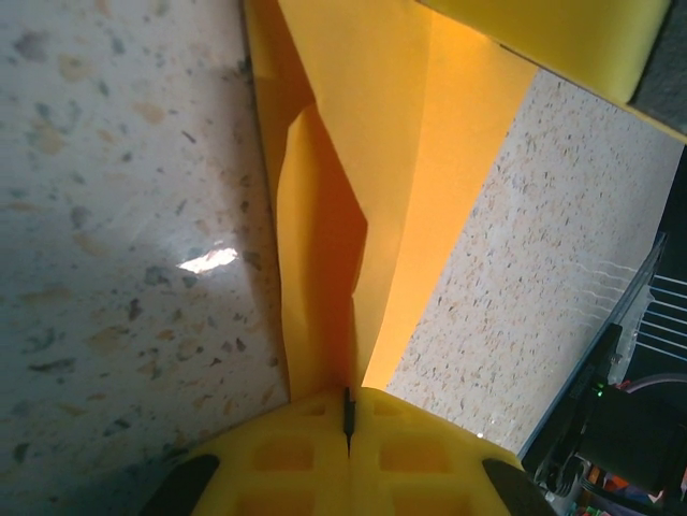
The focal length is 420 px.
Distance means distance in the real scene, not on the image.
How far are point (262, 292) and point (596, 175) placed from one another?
0.195 metres

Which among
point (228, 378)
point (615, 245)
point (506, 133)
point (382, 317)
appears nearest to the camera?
point (228, 378)

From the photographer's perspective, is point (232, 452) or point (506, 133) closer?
point (232, 452)

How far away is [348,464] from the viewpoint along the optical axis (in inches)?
2.42

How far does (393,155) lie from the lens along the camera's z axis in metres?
0.078

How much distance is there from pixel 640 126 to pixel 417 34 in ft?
0.777

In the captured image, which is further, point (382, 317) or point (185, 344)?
point (382, 317)

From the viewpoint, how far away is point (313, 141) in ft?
0.213

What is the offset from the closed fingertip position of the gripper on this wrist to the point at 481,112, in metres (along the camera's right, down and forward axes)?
(0.033, -0.070, 0.011)

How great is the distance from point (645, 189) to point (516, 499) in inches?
13.75

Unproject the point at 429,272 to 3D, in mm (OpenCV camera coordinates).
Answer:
(23, 4, 109)

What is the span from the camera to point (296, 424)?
7.3 cm

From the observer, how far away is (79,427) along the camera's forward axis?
0.053 metres

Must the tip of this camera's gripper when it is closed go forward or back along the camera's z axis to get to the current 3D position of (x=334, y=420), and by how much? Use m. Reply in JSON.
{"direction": "back", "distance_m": 0.018}

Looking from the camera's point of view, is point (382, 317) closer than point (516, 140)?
Yes

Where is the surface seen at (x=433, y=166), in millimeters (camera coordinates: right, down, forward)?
(21, -21, 96)

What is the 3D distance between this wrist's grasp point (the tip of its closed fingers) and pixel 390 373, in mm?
20

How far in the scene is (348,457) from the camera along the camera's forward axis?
63 mm

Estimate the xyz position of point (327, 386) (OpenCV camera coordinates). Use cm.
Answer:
(-0.3, 2.7, 8.6)

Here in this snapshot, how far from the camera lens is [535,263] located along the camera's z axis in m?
0.172

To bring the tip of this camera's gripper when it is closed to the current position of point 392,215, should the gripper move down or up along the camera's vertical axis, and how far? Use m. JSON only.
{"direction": "up", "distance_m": 0.043}

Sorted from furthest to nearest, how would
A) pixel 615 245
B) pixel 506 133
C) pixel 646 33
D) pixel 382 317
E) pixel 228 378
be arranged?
pixel 615 245
pixel 506 133
pixel 382 317
pixel 228 378
pixel 646 33

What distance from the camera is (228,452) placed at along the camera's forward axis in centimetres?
6.5

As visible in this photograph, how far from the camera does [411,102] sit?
78 mm

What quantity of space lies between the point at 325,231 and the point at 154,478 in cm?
4.8

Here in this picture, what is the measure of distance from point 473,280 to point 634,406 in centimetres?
27.5

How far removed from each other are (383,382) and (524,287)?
0.091m
